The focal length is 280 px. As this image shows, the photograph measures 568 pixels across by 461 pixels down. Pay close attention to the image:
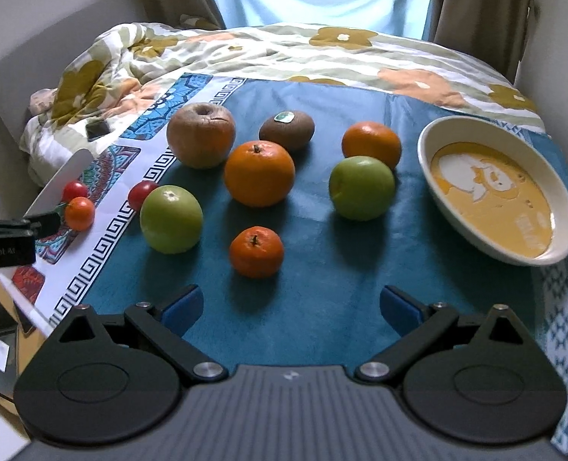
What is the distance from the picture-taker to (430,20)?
1035 mm

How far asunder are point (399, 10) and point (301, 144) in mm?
1537

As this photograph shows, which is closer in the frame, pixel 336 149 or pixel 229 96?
pixel 336 149

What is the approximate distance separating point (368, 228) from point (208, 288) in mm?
141

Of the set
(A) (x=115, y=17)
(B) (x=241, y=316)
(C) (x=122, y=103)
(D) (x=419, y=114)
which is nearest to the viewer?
(B) (x=241, y=316)

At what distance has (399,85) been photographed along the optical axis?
0.741m

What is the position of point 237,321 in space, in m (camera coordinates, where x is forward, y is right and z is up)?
(0.198, -0.034, -0.067)

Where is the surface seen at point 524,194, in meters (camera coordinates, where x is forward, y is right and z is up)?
(0.236, 0.277, 0.038)

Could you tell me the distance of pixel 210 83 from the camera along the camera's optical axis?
42.6 cm

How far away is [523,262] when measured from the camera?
165mm

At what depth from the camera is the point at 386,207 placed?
0.726 ft

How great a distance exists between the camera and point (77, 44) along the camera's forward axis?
0.878 m

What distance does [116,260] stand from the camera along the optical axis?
0.771 feet

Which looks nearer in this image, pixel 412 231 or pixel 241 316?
pixel 241 316

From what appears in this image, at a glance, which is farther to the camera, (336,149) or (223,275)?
(336,149)

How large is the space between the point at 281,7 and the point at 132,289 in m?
1.724

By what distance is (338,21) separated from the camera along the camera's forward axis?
127.2cm

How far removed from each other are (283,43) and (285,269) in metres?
1.131

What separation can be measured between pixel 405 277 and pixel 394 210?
2.58 inches

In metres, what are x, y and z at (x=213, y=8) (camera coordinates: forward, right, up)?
(1.310, -0.447, 1.371)

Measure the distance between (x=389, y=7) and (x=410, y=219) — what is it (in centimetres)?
158.5

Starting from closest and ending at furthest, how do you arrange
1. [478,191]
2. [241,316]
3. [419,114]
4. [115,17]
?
[241,316] → [478,191] → [419,114] → [115,17]

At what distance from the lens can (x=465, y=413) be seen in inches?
1.46
